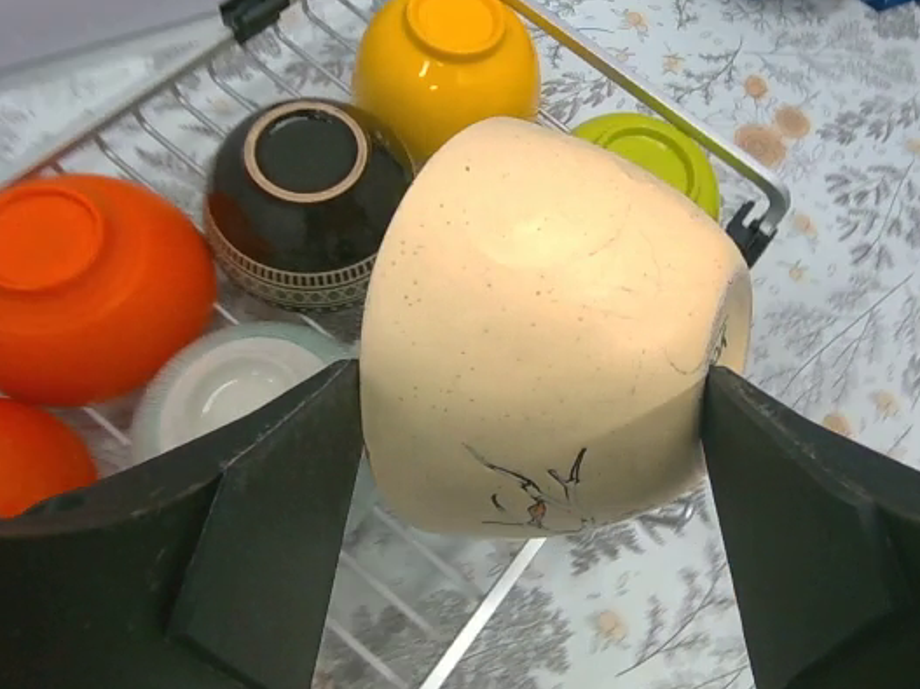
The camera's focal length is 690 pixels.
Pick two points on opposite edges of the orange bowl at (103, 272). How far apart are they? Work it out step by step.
True size: about 9.9 cm
Edge pixels: (104, 177), (104, 400)
Size in the image = 400 - 177 = 223 px
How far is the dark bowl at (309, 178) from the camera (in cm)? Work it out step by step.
True size: about 9.8 cm
Edge pixels: (261, 297), (339, 103)
Size in the image = sqrt((339 - 261)^2 + (297 - 103)^2) = 209 px
Depth = focal length * true size / size in the image = 690 * 9.8 / 209 = 32.4 cm
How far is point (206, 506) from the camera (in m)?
0.079
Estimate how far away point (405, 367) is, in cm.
13.8
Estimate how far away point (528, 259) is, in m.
0.136
